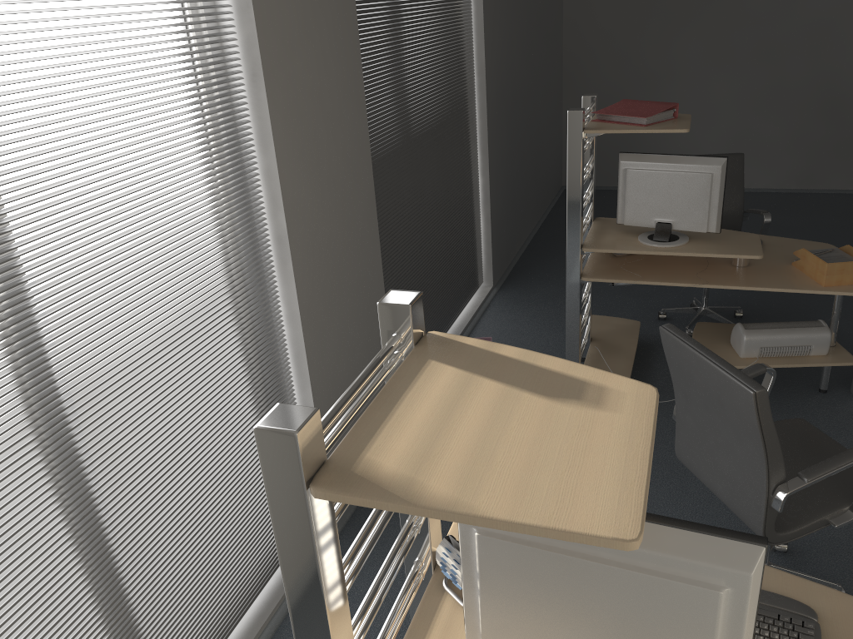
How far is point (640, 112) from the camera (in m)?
3.574
